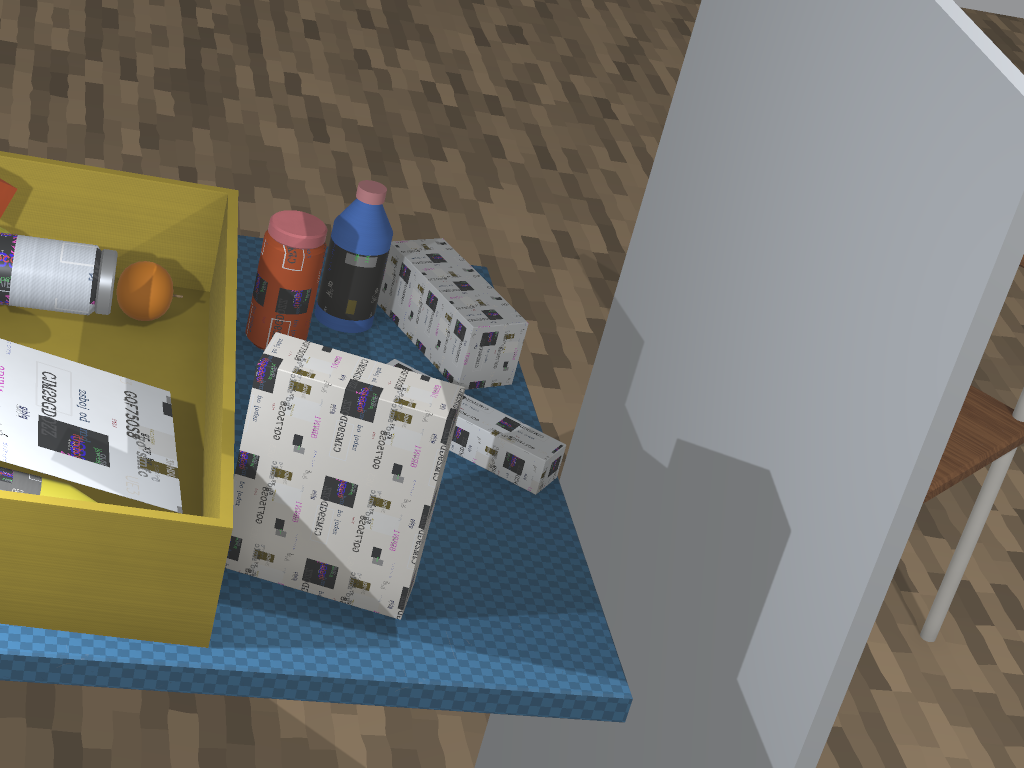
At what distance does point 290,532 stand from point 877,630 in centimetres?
202.6

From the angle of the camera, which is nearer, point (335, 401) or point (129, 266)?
point (335, 401)

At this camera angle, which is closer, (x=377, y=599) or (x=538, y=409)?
(x=377, y=599)

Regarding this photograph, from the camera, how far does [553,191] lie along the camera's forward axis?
4815 mm

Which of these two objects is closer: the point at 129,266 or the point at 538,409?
the point at 129,266

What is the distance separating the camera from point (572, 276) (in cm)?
445.0

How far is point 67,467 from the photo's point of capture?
1697 millimetres

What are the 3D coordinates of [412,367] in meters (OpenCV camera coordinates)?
(-0.103, -0.017, 2.113)

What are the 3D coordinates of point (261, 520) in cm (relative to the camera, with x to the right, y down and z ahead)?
(-21.1, 11.5, 171.4)

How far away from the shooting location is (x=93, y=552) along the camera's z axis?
5.205 ft

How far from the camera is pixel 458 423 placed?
1974 mm

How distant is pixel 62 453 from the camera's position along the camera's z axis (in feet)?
5.62

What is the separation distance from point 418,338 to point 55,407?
0.48 m

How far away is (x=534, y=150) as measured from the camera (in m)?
5.00

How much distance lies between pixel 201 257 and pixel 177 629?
0.59 meters

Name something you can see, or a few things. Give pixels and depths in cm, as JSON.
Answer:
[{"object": "box", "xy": [452, 313], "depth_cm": 208.7}]

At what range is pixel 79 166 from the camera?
2059 mm

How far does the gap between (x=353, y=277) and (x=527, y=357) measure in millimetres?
1988
